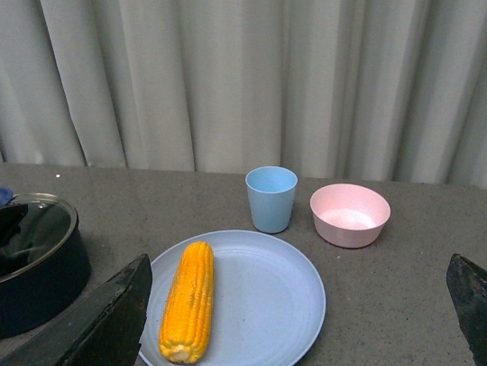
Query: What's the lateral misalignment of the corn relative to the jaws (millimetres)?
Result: 86 mm to the left
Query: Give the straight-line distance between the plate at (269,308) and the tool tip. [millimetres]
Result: 354 mm
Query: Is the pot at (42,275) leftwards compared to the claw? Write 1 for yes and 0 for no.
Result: 1
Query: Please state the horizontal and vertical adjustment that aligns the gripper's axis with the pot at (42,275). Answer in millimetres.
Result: 250 mm to the left, 214 mm down
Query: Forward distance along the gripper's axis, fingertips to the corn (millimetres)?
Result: 161 mm
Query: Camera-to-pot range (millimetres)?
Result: 390 mm
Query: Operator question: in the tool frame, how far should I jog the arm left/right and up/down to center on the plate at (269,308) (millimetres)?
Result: 1 mm to the left, 276 mm down
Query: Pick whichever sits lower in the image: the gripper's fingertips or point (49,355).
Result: point (49,355)
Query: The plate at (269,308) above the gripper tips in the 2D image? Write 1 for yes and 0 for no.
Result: 0
